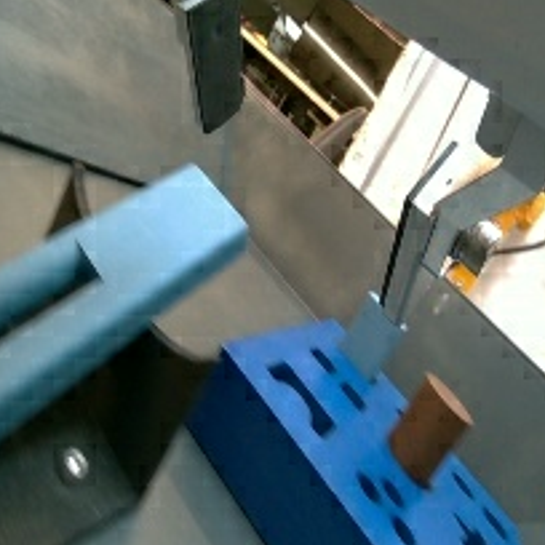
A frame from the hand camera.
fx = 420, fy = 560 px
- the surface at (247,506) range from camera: 251 millimeters
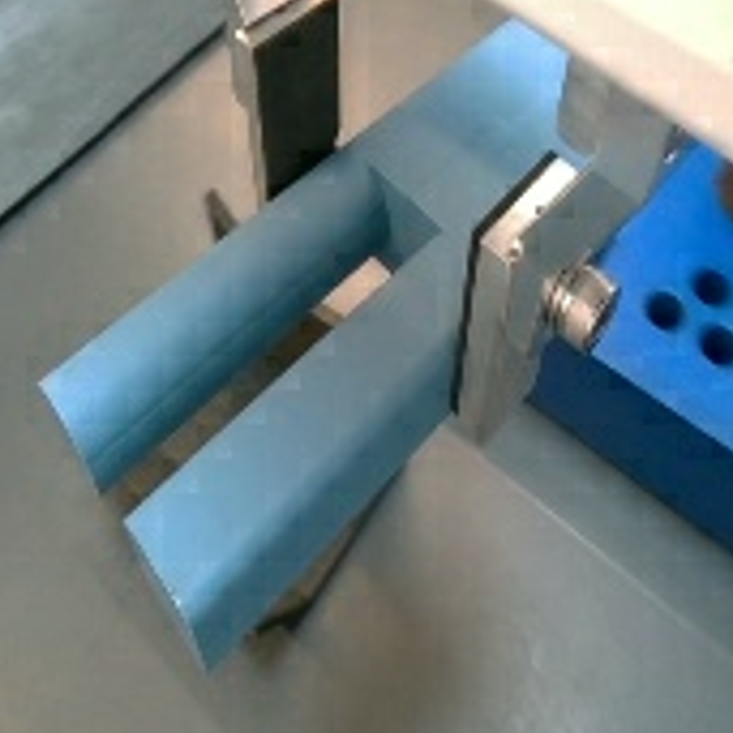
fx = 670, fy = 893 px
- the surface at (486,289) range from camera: 111 millimeters
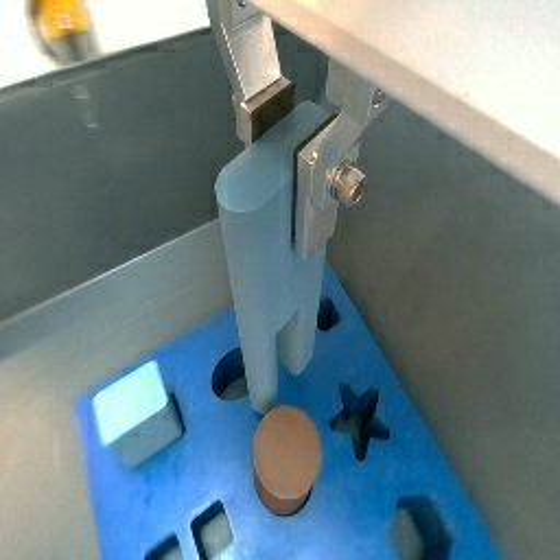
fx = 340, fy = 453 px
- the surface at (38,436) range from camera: 294 millimeters
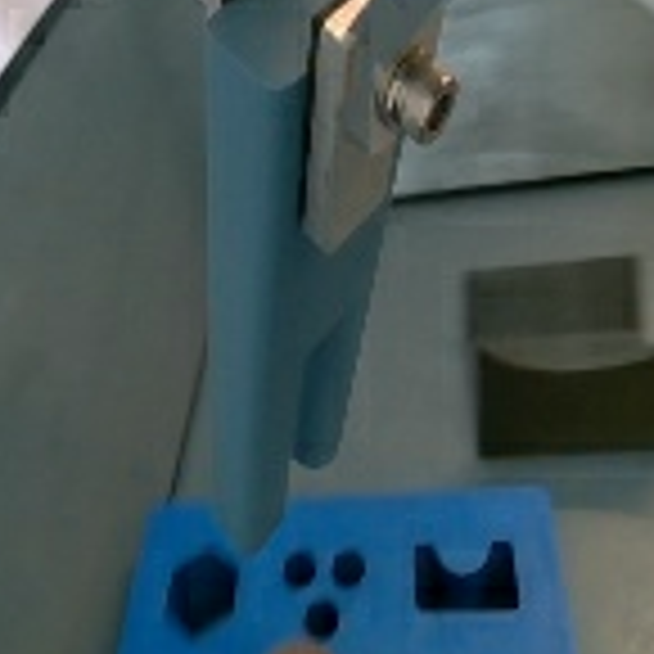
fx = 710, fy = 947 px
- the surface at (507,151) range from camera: 638 millimeters
